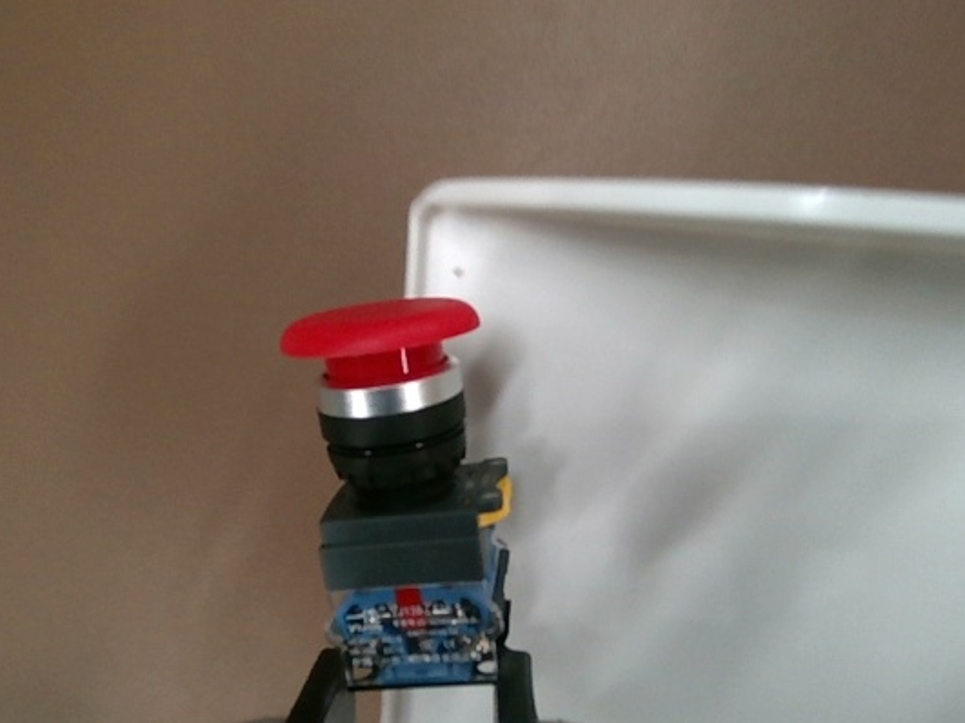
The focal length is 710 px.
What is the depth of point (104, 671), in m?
0.418
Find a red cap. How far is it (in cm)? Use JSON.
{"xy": [373, 344], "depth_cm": 14.0}
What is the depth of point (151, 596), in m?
0.397
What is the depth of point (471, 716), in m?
0.226
